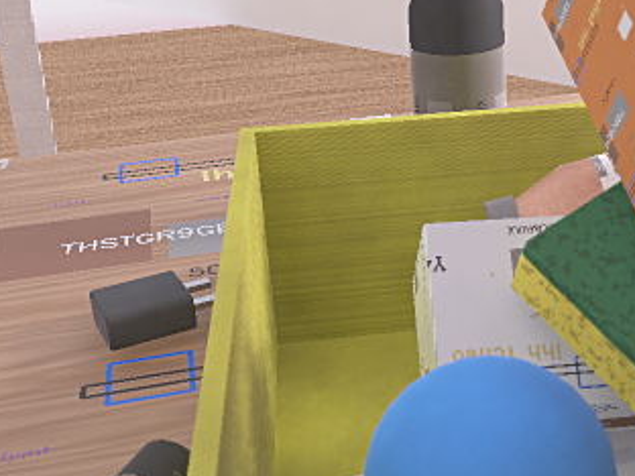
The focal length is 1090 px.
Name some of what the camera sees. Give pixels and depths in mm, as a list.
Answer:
- bottle [454, 1]: 641 mm
- charger [147, 308]: 594 mm

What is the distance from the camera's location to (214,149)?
0.88m

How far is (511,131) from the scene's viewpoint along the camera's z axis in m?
0.53

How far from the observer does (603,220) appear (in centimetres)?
39.5

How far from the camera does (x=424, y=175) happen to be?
1.783 ft

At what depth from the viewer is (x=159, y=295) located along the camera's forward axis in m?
0.60

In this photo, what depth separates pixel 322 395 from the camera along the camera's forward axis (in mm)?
531

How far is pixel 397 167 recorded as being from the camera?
54.1 centimetres
